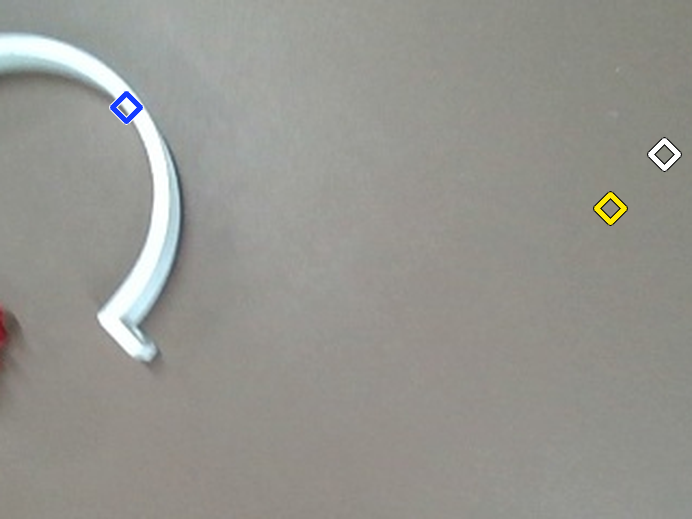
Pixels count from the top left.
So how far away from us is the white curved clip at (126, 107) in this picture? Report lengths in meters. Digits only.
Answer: 0.42
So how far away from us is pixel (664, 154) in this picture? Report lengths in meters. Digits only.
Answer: 0.43
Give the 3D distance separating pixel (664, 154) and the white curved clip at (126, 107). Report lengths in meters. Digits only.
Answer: 0.26
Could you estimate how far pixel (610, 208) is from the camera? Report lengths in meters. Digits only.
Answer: 0.42
